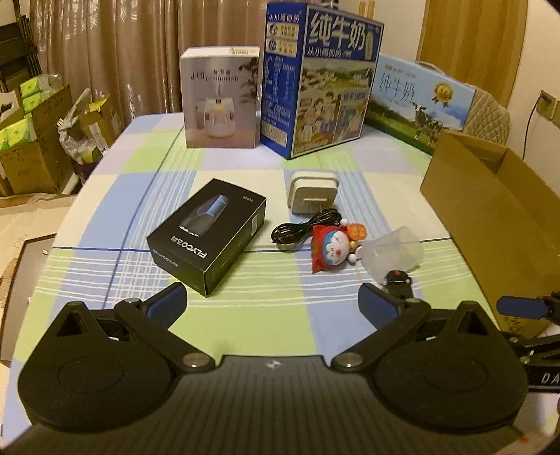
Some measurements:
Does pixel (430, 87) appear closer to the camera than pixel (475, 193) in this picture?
No

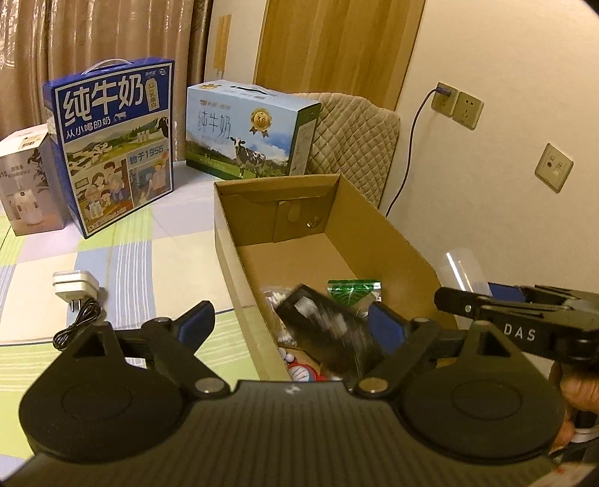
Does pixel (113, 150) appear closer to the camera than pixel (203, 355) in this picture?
No

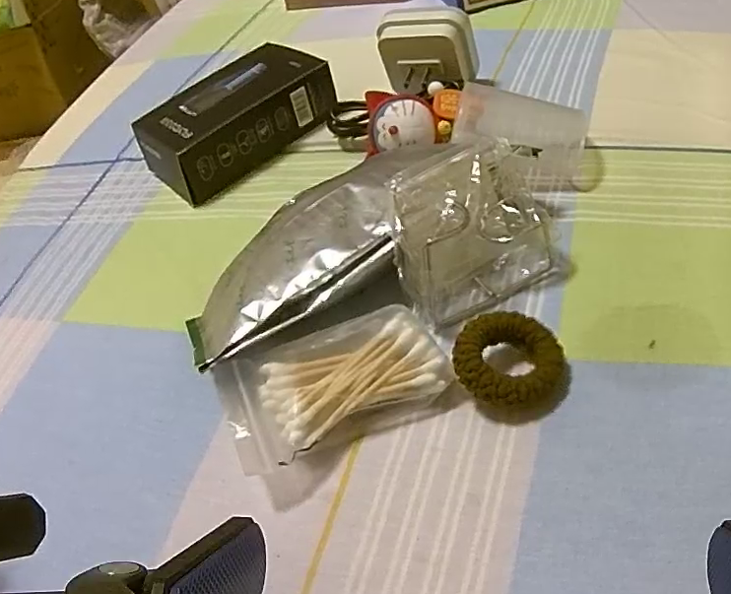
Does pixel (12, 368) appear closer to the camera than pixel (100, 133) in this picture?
Yes

